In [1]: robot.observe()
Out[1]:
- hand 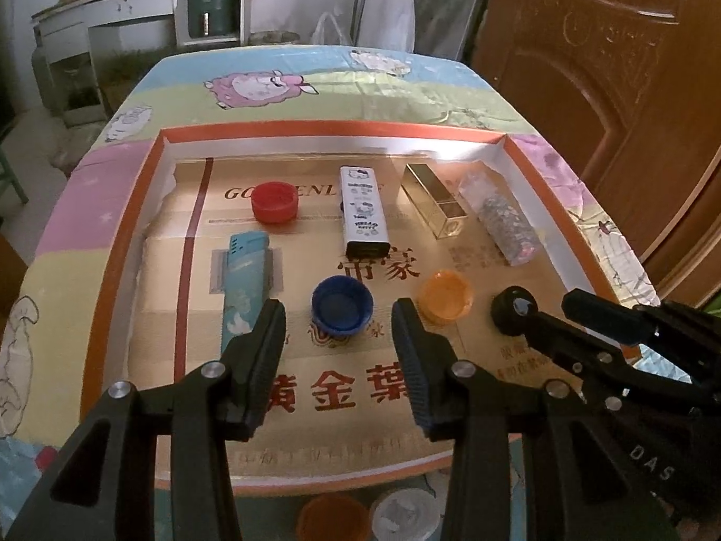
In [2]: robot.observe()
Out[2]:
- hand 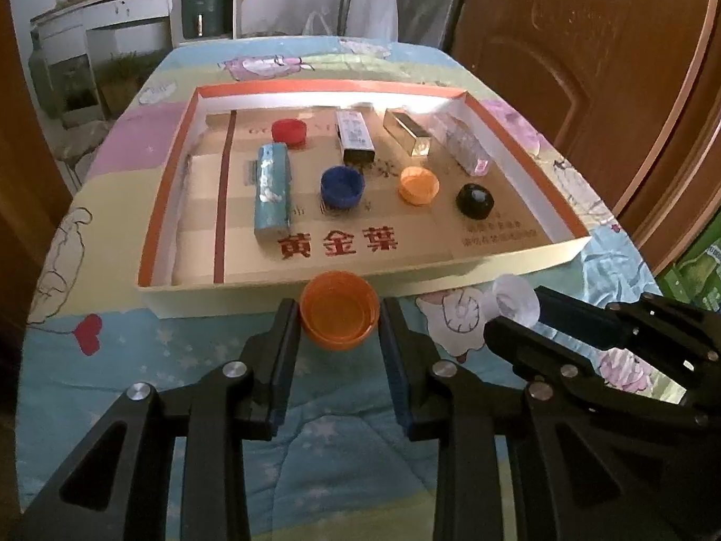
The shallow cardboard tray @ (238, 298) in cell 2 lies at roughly 5.8 in from the camera.
